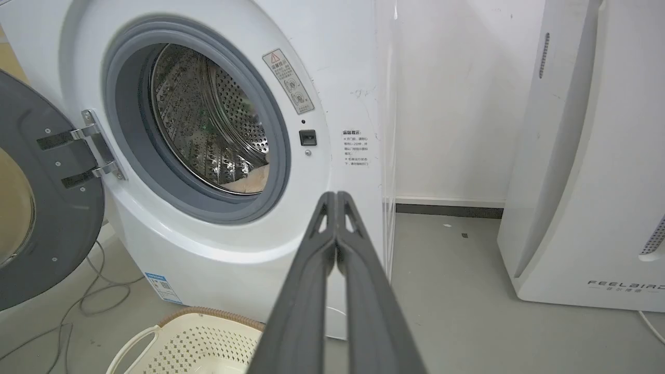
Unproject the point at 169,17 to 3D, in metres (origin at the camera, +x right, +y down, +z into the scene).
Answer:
(-0.207, -0.213, 0.322)

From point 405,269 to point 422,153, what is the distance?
363 mm

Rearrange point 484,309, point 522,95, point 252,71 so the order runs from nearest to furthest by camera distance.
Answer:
point 252,71 < point 484,309 < point 522,95

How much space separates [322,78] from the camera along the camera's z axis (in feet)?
0.94

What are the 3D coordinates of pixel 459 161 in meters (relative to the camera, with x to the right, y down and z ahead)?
(0.403, -0.066, 0.794)

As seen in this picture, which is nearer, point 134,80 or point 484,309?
point 134,80

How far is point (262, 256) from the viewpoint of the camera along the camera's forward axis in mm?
484

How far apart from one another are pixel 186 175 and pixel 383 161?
43.8 cm

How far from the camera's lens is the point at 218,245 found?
1.717 ft

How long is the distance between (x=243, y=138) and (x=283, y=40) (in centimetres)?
42.8

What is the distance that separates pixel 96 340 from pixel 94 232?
0.39m

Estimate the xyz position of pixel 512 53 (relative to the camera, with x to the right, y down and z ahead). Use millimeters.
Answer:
(452, -320, 619)

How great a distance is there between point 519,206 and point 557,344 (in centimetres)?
29.5

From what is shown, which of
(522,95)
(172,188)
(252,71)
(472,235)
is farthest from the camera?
(472,235)

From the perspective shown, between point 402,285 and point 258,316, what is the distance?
0.37 meters

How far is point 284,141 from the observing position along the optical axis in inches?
14.22

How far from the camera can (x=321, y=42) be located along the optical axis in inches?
10.55

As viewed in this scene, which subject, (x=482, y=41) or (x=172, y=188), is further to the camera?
(x=482, y=41)

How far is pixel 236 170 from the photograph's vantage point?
65.7cm

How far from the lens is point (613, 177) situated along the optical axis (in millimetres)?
387

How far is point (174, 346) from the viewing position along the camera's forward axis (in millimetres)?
517

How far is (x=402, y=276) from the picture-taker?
0.71 meters

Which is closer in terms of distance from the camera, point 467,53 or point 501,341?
point 501,341
